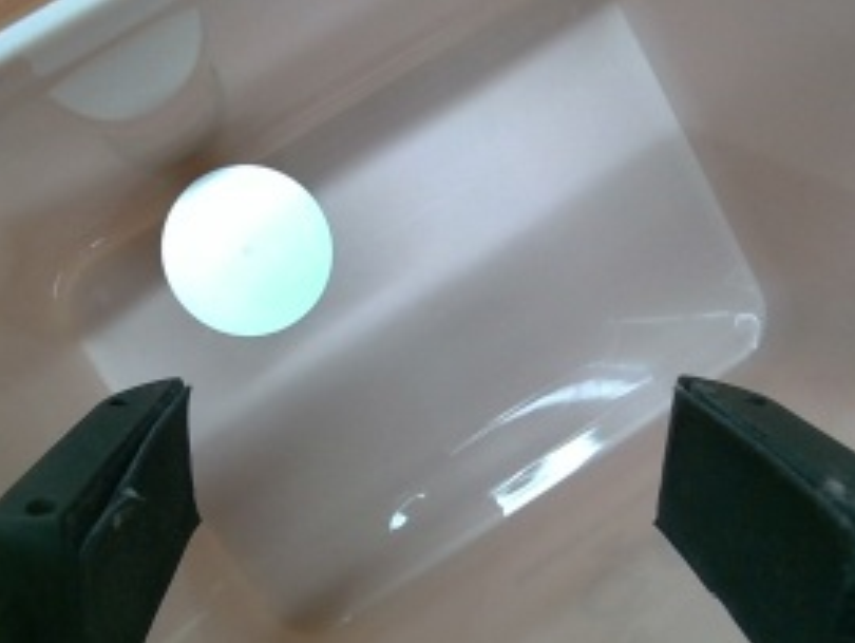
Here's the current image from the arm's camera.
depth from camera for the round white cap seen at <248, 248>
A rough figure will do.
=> around 0.16m
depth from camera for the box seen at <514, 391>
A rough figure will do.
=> around 0.23m
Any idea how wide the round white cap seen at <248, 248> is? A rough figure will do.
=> around 0.04m
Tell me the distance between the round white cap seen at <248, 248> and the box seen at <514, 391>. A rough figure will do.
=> around 0.11m
